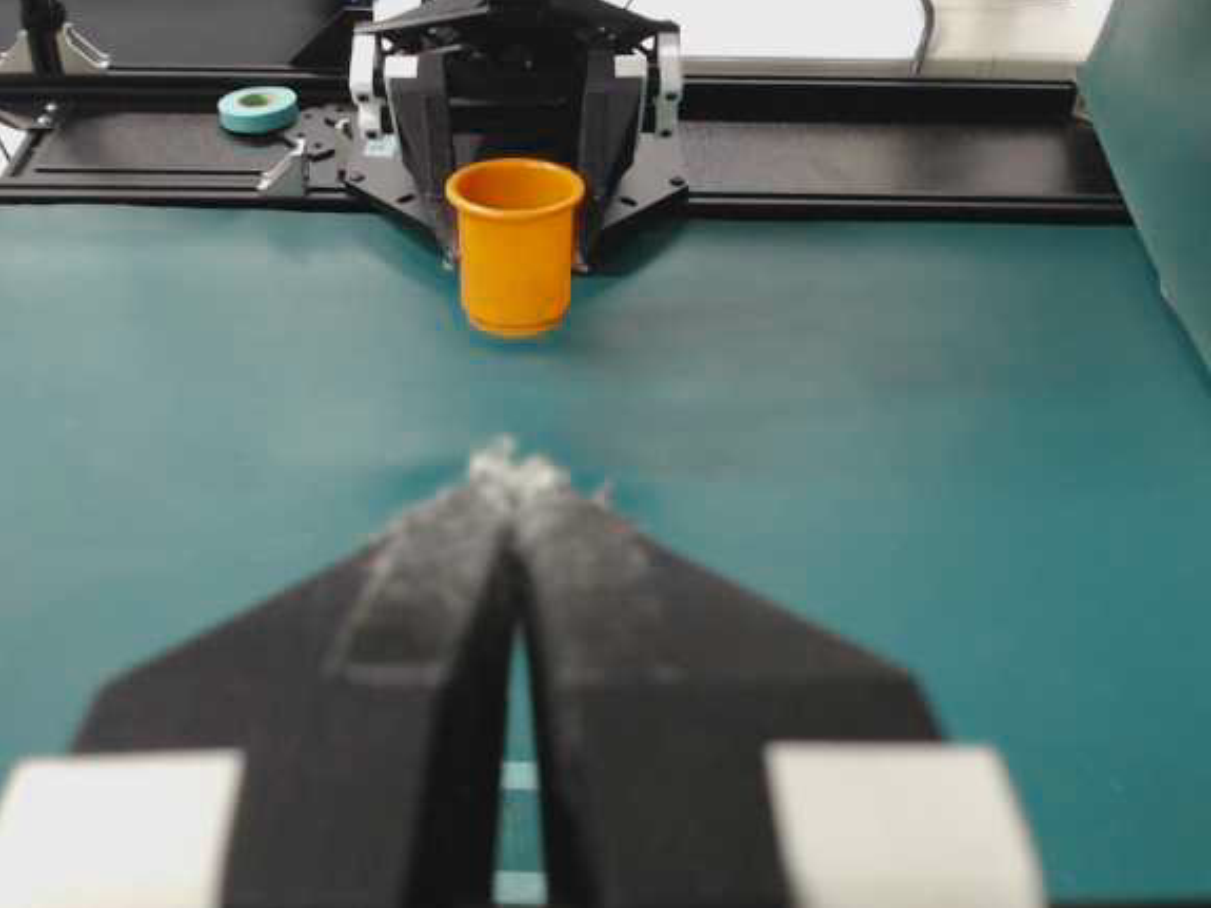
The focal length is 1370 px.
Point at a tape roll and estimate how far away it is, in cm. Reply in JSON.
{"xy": [255, 108], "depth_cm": 86.0}
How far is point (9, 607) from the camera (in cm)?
51.0
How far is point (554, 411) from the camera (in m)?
0.625
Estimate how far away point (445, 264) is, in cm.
73.8
